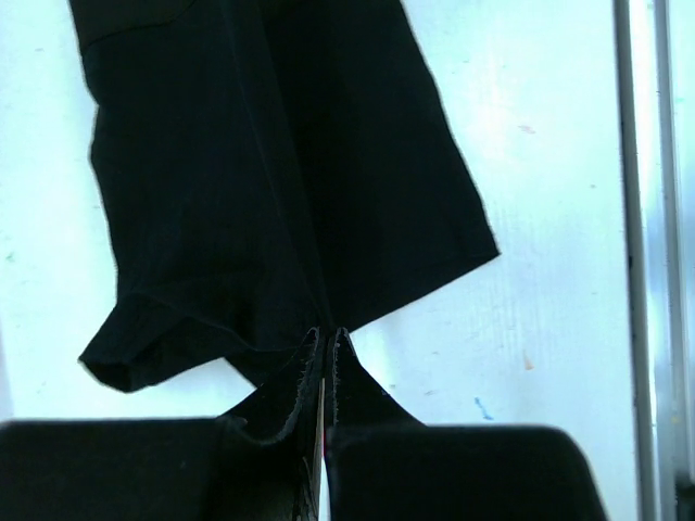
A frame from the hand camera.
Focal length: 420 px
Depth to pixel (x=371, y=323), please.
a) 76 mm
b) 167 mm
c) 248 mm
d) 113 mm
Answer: c)
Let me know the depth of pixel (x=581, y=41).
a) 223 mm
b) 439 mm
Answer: a)
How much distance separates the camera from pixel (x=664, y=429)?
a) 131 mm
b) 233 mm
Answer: b)
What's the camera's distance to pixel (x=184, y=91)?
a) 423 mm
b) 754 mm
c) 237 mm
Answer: c)
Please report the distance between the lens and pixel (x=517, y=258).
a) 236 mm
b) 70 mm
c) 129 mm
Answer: a)
